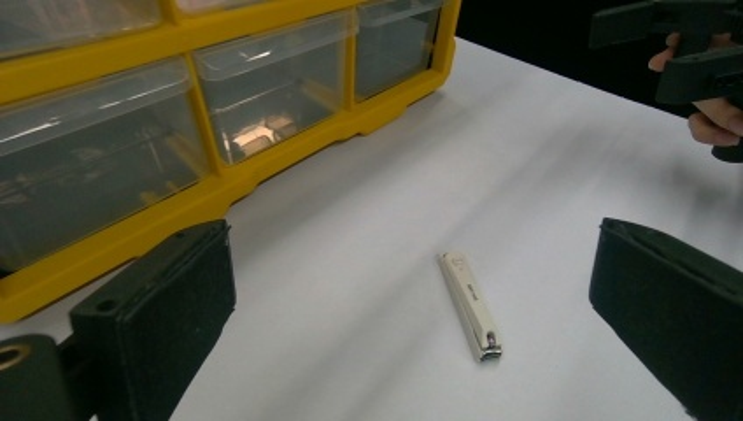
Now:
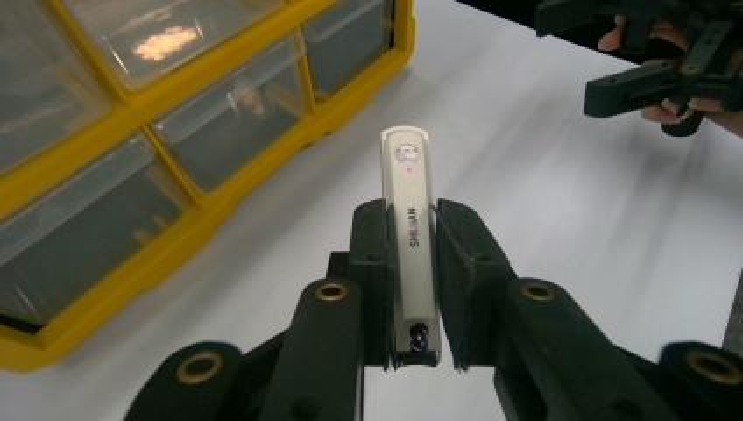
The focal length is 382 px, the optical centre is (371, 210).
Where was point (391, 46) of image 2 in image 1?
[429, 67]
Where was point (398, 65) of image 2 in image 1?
[434, 85]
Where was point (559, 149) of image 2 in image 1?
[602, 174]
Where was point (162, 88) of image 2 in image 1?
[214, 18]
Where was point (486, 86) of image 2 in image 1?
[521, 115]
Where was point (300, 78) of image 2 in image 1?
[344, 66]
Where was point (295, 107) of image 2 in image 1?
[331, 102]
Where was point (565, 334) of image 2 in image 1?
on the gripper
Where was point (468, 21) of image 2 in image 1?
[500, 64]
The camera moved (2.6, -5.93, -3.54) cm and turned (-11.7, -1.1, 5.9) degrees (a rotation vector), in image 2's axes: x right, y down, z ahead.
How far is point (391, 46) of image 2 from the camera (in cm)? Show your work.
In image 1: (429, 67)
Lens distortion: small
Without the rotation = (429, 67) rotated by (11.7, 1.1, -5.9) degrees = (422, -38)
Parallax in y = -38 - 46 = -84 px
Pixels from centre = -38 - 210 = -248 px
Depth = (focal length × move down - pixels from centre × move ahead) / parallax = (382 × (-5.93) - (-248) × (-3.54)) / (-84) = (-2265.26 - 877.92) / (-84) = -3143.18 / (-84) = 37.4 cm
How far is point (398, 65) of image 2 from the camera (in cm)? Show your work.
In image 1: (434, 85)
Lens distortion: small
Without the rotation = (434, 85) rotated by (11.7, 1.1, -5.9) degrees = (429, -17)
Parallax in y = -17 - 65 = -82 px
Pixels from centre = -17 - 210 = -227 px
Depth = (focal length × move down - pixels from centre × move ahead) / parallax = (382 × (-5.93) - (-227) × (-3.54)) / (-82) = (-2265.26 - 803.58) / (-82) = -3068.84 / (-82) = 37.4 cm
